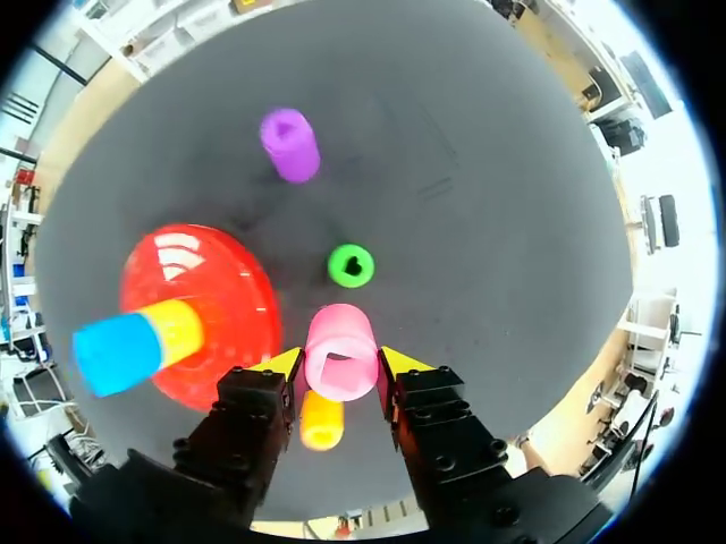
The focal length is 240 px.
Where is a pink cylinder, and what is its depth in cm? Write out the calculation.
Location: (342, 350)
Edge pixels: (306, 352), (376, 352)
Size in the image = 376 - 306 = 70 px
True size ≈ 3.1 cm
Depth = focal length * true size / size in the image = 240 * 3.1 / 70 = 10.6 cm
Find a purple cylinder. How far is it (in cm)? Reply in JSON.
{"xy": [286, 130], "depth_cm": 13.4}
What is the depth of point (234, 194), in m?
0.18
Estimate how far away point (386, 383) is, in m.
0.09
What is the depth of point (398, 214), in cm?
19.1
